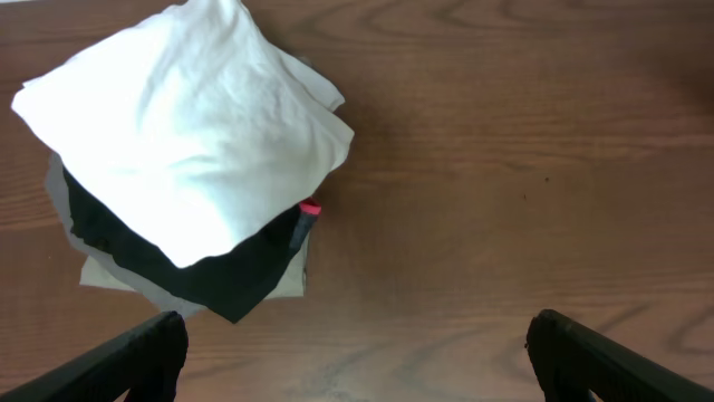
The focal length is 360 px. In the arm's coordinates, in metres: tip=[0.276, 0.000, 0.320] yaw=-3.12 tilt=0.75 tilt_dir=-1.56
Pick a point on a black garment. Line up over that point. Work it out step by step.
Black garment: pixel (229, 280)
Going straight down, the gripper lands at: (355, 317)
Gap right in the picture ≈ -0.111 m
Gap up in the picture ≈ 0.030 m
Picture right, in the arm's axes = (cos(yaw), sin(yaw)) = (cos(-3.12), sin(-3.12)) = (-1.000, -0.022)
Picture up, in the arm's axes = (-sin(yaw), cos(yaw)) = (0.022, -1.000)
Move = gap right × picture right + gap up × picture up = -0.111 × (-1.000, -0.022) + 0.030 × (0.022, -1.000) = (0.112, -0.028) m
New position = tip + move = (0.276, 0.000) + (0.112, -0.028) = (0.388, -0.028) m
Distance to move = √(0.112² + (-0.028)²) = 0.115 m
Lined up already (within 0.02 m)? 0.115 ≥ 0.02, so no
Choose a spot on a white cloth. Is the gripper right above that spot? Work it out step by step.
White cloth: pixel (184, 118)
Going straight down, the gripper lands at: (355, 317)
Gap right in the picture ≈ -0.136 m
Gap up in the picture ≈ 0.149 m
Picture right, in the arm's axes = (cos(yaw), sin(yaw)) = (cos(-3.12), sin(-3.12)) = (-1.000, -0.022)
Picture up, in the arm's axes = (-sin(yaw), cos(yaw)) = (0.022, -1.000)
Move = gap right × picture right + gap up × picture up = -0.136 × (-1.000, -0.022) + 0.149 × (0.022, -1.000) = (0.139, -0.146) m
New position = tip + move = (0.276, 0.000) + (0.139, -0.146) = (0.415, -0.146) m
Distance to move = √(0.139² + (-0.146)²) = 0.202 m
Lined up (within 0.02 m)? 0.202 ≥ 0.02, so no
